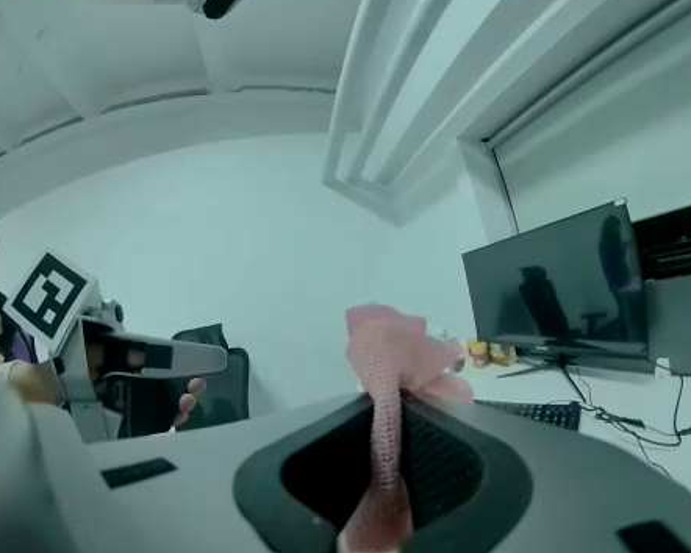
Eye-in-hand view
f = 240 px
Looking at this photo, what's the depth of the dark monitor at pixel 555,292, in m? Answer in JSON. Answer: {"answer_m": 0.488}
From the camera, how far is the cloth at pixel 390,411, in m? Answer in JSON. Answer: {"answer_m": 0.086}
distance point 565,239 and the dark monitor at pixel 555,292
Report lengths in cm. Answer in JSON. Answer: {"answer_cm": 14.9}
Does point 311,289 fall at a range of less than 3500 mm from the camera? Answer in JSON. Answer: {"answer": true}
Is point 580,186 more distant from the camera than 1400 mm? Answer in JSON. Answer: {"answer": false}
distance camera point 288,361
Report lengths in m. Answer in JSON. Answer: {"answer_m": 1.520}
